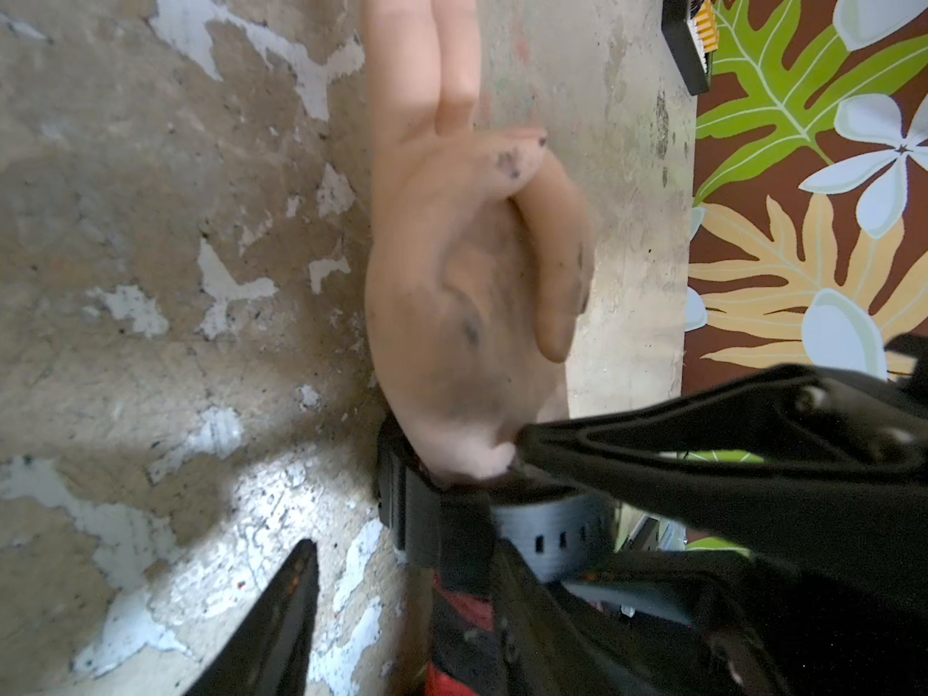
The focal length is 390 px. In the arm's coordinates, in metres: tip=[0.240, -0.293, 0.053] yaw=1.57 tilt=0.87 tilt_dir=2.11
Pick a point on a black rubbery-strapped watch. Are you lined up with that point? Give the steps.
Black rubbery-strapped watch: at (449, 525)
Spot straight below the gripper: (312, 504)
Error right in the image ~ 0.013 m
Error up in the image ~ 0.005 m, ignoring height (the point only appears below the landing spot because of the viewpoint)
Image right, in the arm's axes = (cos(yaw), sin(yaw)) = (cos(1.57), sin(1.57)) = (0.001, 1.000)
Image up, in the arm's axes = (-sin(yaw), cos(yaw)) = (-1.000, 0.001)
Move = error right * image right + error up * image up = 0.013 * (0.001, 1.000) + 0.005 * (-1.000, 0.001) = (-0.005, 0.013) m
Goal = tip + move = (0.240, -0.293) + (-0.005, 0.013) = (0.235, -0.280) m
Distance to move = sqrt((-0.005)**2 + 0.013**2) = 0.014 m
Lined up (within 0.02 m)? 0.014 < 0.02, so yes
